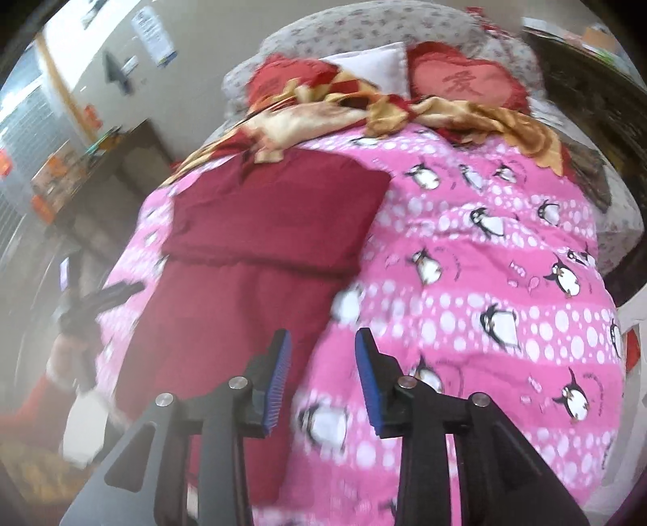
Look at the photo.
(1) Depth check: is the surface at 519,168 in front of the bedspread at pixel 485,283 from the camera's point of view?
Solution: No.
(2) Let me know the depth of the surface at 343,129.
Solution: ~16.2 inches.
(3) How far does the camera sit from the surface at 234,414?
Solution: ~2.5 inches.
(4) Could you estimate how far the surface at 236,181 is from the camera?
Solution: ~16.0 inches.
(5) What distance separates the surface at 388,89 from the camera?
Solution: ~24.6 inches.
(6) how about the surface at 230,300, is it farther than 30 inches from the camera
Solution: No.
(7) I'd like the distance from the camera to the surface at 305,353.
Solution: ~9.9 inches.
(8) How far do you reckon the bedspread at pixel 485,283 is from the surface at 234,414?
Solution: ~10.8 inches.
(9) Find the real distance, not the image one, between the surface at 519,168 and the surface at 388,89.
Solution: ~20.8 inches.
